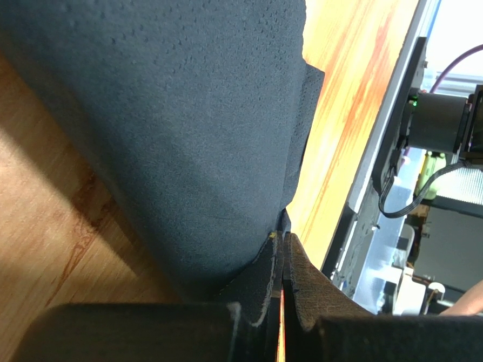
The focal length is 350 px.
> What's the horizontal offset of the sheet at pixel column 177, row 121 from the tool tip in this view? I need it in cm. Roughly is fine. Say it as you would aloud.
left: two centimetres
